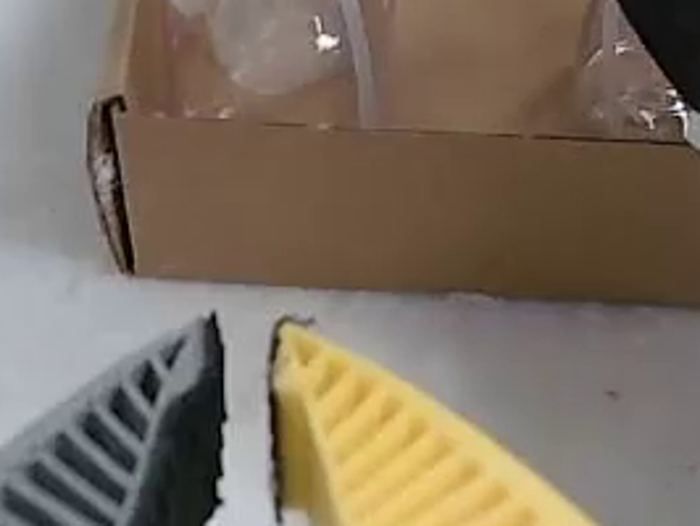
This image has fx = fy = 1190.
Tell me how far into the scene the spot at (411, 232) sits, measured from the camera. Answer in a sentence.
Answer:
The spot at (411, 232) sits 26.3 cm from the camera.
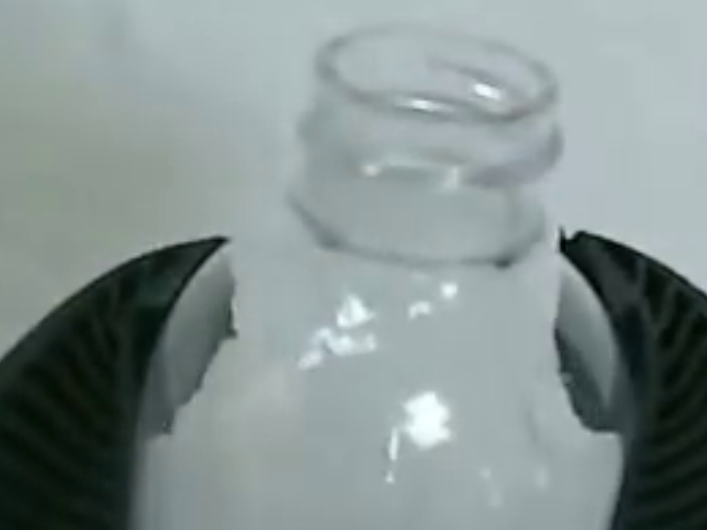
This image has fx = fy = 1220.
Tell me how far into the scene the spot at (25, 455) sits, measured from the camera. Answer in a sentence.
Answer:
The spot at (25, 455) sits 10.0 cm from the camera.
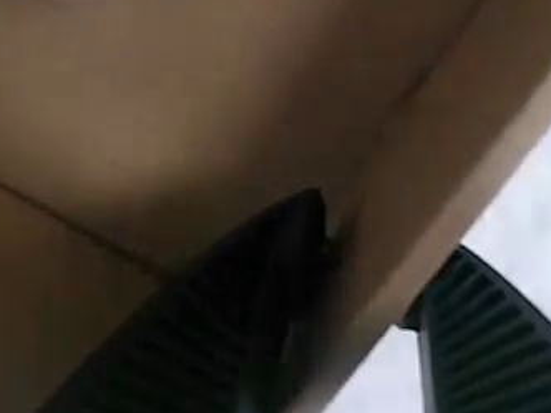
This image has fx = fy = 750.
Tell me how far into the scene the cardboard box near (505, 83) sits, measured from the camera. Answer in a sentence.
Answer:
The cardboard box near (505, 83) sits 10.6 cm from the camera.
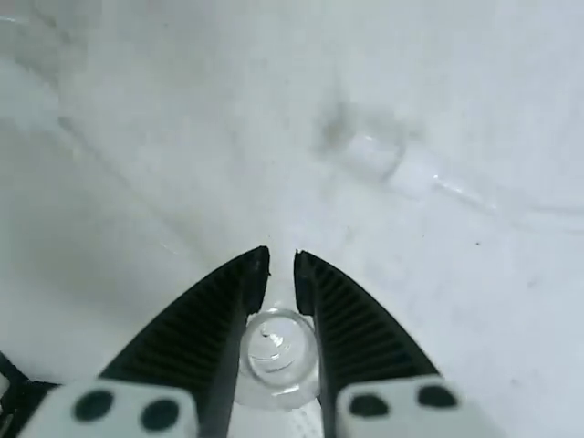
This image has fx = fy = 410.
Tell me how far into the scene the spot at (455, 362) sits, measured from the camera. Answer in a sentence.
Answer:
The spot at (455, 362) sits 26.2 cm from the camera.
